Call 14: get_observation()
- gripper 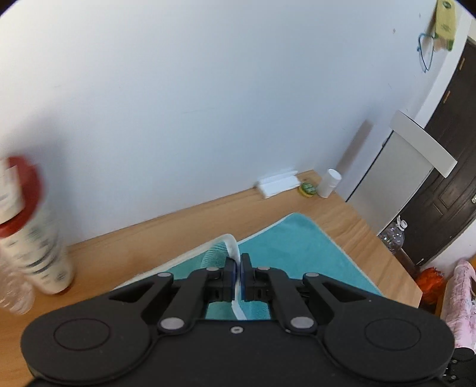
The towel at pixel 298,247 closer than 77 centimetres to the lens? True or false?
True.
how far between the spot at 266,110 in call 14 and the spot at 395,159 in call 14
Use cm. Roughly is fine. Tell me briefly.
Straight line: 50 centimetres.
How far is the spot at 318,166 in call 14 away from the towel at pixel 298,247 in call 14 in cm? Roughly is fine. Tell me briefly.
They're about 33 centimetres apart.
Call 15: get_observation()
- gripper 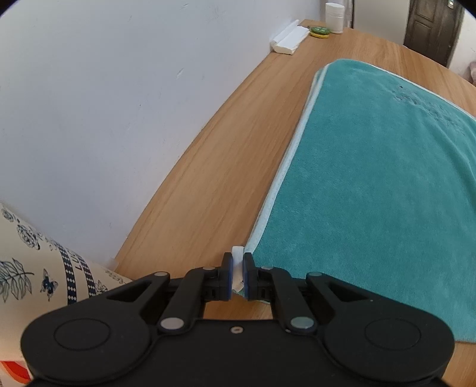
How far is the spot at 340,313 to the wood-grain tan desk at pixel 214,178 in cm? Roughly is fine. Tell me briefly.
They're about 18 centimetres apart.
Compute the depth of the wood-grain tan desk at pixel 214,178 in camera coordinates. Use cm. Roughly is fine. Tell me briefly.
Somewhere near 22 centimetres.
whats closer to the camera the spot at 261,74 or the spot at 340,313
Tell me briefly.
I'd say the spot at 340,313.
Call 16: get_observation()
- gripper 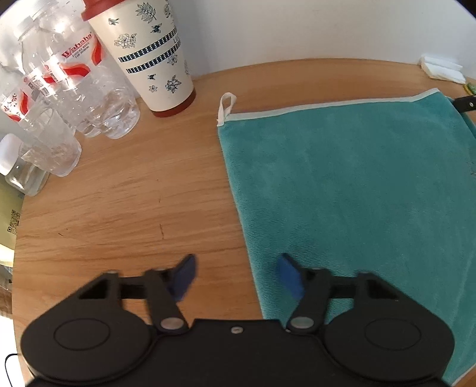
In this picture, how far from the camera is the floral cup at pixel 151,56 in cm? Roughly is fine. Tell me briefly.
Approximately 16 centimetres.
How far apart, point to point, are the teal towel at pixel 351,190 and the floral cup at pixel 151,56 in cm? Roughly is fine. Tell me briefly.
Roughly 23 centimetres in a straight line.
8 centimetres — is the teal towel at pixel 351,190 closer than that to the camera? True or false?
False.
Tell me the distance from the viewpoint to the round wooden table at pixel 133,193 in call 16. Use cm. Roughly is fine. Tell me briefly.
Roughly 22 centimetres from the viewpoint.
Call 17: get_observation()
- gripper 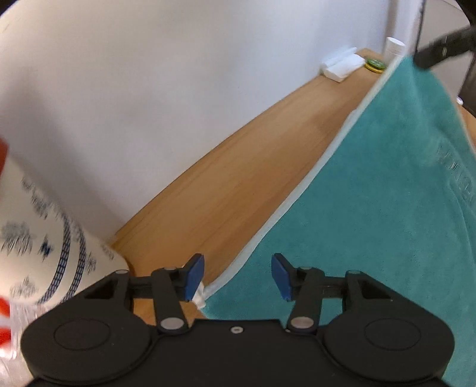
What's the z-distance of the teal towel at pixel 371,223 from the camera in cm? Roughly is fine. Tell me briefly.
The teal towel at pixel 371,223 sits about 20 centimetres away.
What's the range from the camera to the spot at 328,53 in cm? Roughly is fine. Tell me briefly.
About 32 centimetres from the camera.
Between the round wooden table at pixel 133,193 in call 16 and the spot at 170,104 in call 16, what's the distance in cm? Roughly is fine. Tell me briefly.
Roughly 11 centimetres.
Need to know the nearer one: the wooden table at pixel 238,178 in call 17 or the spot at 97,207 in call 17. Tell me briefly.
The spot at 97,207 in call 17 is closest.
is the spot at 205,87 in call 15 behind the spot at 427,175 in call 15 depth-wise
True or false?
True.
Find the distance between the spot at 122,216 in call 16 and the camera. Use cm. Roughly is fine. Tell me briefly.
Maybe 21 centimetres.
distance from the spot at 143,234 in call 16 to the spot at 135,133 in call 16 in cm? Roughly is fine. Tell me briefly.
Estimated: 14 centimetres.
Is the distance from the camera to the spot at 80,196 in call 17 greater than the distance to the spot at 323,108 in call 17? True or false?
False.
